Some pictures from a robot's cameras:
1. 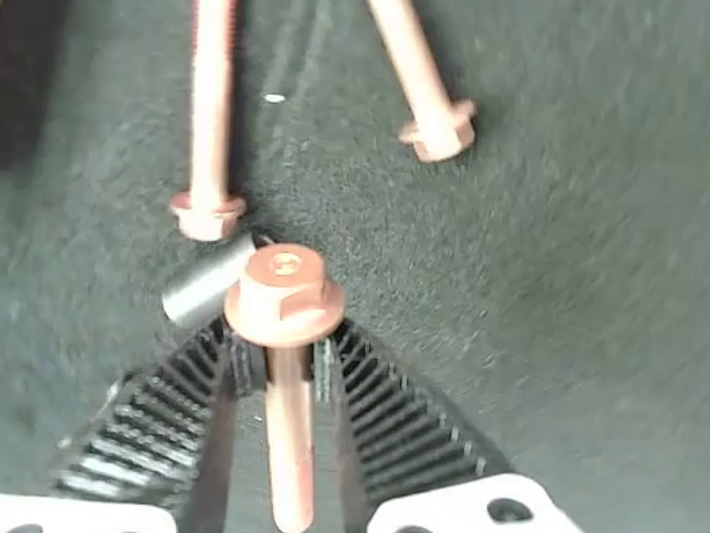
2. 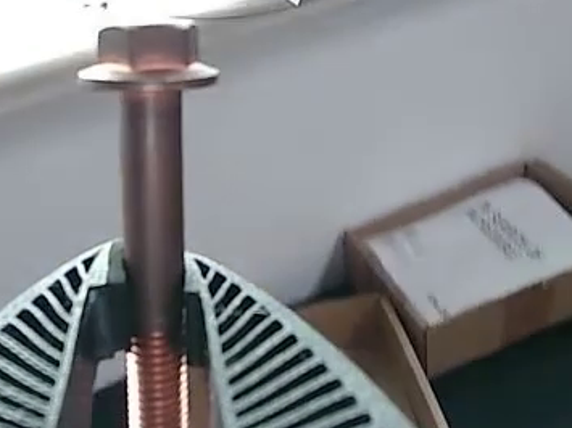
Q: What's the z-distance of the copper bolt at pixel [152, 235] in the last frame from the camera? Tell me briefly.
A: Roughly 12.2 centimetres.
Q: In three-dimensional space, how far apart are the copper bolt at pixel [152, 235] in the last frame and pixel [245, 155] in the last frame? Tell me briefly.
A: Just about 37.9 centimetres.
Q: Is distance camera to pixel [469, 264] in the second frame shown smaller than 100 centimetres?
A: Yes.
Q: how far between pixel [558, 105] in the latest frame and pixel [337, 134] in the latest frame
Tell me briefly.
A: 21.9 centimetres or so.
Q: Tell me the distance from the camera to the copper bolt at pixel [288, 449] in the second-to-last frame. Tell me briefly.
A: It's 13.9 centimetres away.
